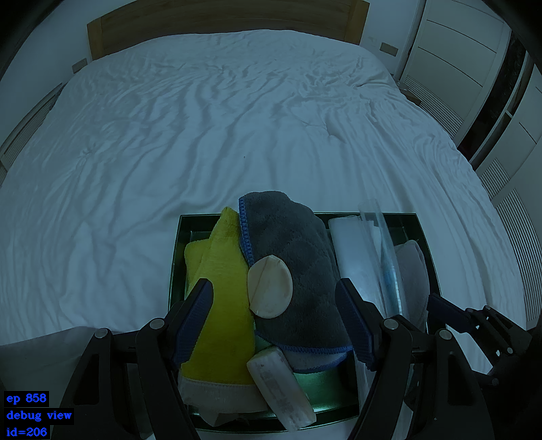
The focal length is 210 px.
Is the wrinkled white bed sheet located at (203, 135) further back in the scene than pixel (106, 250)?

yes

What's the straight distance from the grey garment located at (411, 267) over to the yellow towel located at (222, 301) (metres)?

approximately 0.181m

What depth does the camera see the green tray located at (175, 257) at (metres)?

approximately 0.182m

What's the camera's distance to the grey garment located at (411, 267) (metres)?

approximately 0.172m

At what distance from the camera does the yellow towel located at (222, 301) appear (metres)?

approximately 0.159m

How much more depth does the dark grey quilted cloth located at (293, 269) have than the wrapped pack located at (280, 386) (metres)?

approximately 0.046m

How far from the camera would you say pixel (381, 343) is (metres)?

approximately 0.064m

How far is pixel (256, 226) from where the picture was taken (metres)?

approximately 0.177m

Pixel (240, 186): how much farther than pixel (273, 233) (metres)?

approximately 0.076m

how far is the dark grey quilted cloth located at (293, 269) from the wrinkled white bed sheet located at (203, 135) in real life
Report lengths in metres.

approximately 0.260m

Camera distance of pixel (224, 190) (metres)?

approximately 0.243m

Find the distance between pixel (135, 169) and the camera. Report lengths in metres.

approximately 0.249m

